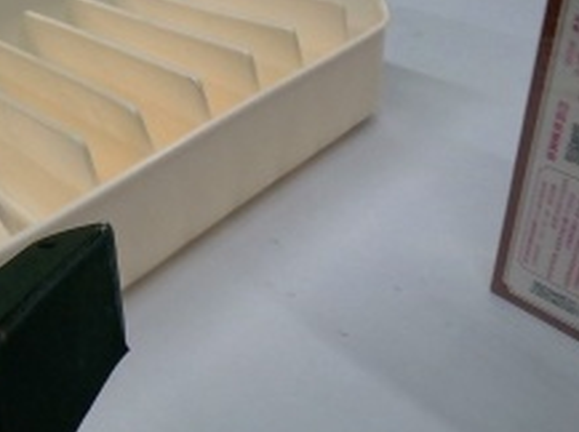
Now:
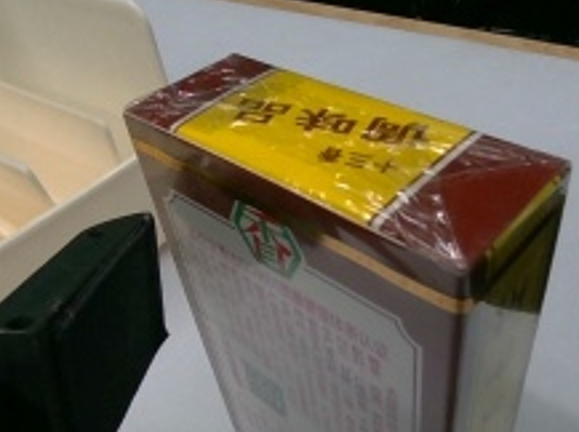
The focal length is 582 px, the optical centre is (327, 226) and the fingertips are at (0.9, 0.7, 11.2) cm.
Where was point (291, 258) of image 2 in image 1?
out of view
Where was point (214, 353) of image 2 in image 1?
[534, 132]
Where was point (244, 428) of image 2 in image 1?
[523, 211]
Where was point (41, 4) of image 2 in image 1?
out of view
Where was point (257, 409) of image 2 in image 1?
[561, 178]
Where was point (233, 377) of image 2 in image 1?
[546, 151]
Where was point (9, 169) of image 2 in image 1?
[273, 30]
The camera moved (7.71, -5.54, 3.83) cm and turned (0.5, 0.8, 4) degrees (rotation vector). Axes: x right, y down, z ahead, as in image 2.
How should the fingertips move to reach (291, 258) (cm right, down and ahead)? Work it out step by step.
Same point in image 1: out of view, so can't triangulate
Depth ≈ 7.8 cm
Right of the camera = (x - centre x) * depth / focal length = (291 - 327) * 7.8 / 582 = -0.5 cm
Down from the camera = (y - centre y) * depth / focal length = (258 - 226) * 7.8 / 582 = 0.4 cm
From the fingertips = (right, down, depth) - fingertips = (-0.5, 0.4, 7.8) - (0.9, 0.7, 11.2) = (-1.4, -0.3, -3.4) cm
Between the fingers? maybe
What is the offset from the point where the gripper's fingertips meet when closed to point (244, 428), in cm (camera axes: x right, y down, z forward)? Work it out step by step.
Same point in image 1: (523, 211)
Lens distortion: small
Corrected for the turn = (523, 211) rotated by (-0.5, -0.8, -4) degrees = (513, 203)
Disparity in x = 513 - 244 = 269 px
Pixels from centre = 513 - 327 = 186 px
Depth = (focal length * move right - pixels from centre * move ahead) / disparity = (582 * 7.71 - 186 * 3.83) / 269 = (4487.22 - 712.38) / 269 = 3774.84 / 269 = 14.0 cm
Right of the camera = (x - centre x) * depth / focal length = (244 - 327) * 14.0 / 582 = -2.0 cm
Down from the camera = (y - centre y) * depth / focal length = (428 - 226) * 14.0 / 582 = 4.9 cm
From the fingertips = (right, down, depth) - fingertips = (-2.0, 4.9, 14.0) - (0.9, 0.7, 11.2) = (-2.9, 4.2, 2.8) cm
Between the fingers? no
